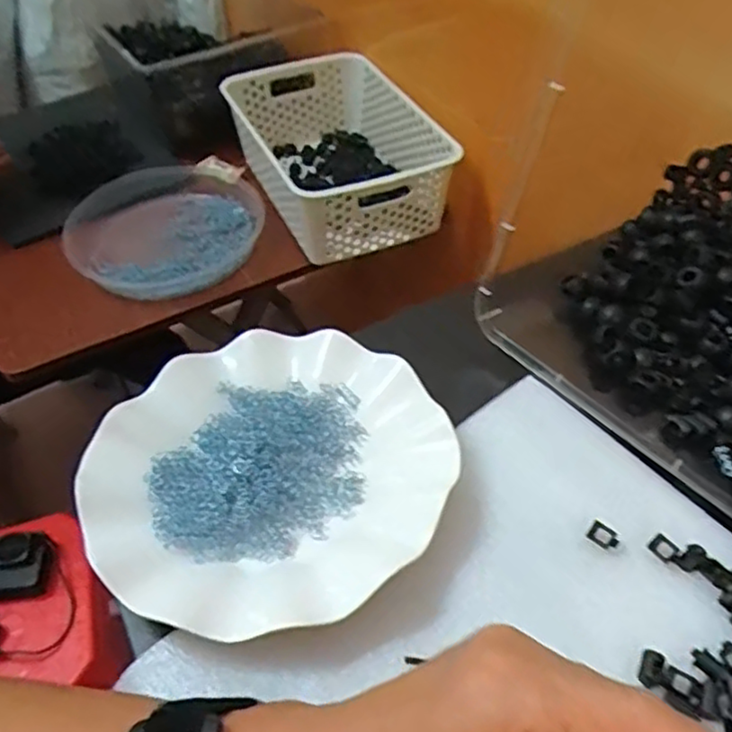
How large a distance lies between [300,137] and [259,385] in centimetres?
67.0

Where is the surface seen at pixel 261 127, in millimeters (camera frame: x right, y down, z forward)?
(-145, -331, 936)

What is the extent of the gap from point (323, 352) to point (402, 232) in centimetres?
44.7

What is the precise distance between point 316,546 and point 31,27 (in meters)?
1.523

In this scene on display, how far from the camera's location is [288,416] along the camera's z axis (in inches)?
14.66

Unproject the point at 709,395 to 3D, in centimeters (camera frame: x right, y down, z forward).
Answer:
(18.9, 1.6, 37.0)

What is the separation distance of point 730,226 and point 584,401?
0.476 ft

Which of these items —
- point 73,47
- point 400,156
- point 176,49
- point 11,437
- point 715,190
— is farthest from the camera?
point 73,47

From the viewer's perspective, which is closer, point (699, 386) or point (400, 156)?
point (699, 386)

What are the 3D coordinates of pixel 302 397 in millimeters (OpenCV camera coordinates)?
(-36, 18, 387)

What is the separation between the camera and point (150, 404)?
0.383 m

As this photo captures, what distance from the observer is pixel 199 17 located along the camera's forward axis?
51.45 inches

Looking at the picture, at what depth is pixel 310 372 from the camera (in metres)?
0.405

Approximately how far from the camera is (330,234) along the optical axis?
2.538 ft

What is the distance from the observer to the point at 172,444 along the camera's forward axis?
0.372 m

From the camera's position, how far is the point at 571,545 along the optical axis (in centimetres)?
32.5

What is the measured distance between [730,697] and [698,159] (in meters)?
0.310

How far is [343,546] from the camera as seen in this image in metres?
0.325

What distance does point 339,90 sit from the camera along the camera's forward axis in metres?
0.967

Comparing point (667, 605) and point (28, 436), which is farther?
point (28, 436)

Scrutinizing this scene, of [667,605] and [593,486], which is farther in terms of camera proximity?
[593,486]

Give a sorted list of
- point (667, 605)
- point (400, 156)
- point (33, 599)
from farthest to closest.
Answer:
point (400, 156), point (33, 599), point (667, 605)
